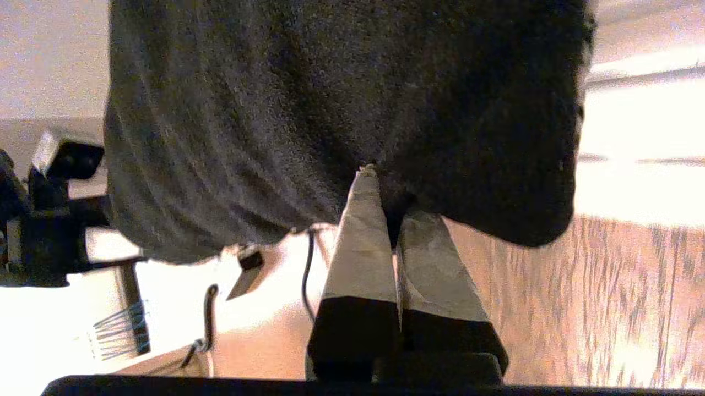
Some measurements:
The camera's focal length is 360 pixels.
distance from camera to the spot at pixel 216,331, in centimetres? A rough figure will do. 112
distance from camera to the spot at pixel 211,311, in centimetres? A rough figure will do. 111
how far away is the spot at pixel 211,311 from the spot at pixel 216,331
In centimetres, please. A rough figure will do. 7
